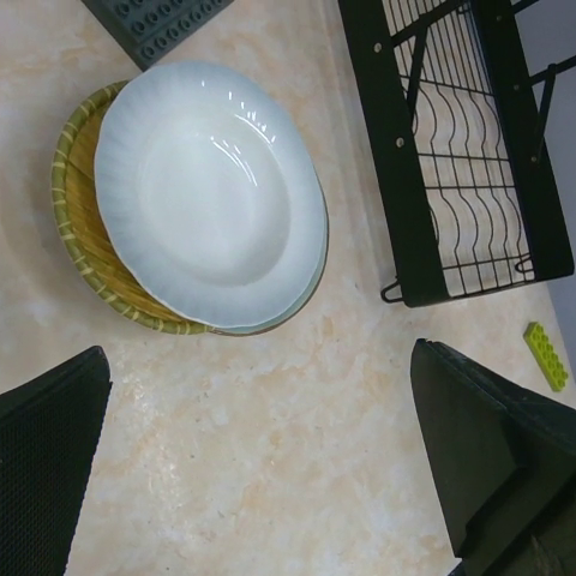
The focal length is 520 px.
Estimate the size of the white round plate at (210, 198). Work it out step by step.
Real size ≈ 18.0 cm
Edge pixels: (156, 66), (261, 324)
Apparent size = √((261 − 156)² + (324 − 66)²) = 279 px
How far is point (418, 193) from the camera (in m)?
0.473
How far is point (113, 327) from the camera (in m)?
0.355
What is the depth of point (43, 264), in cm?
33.6
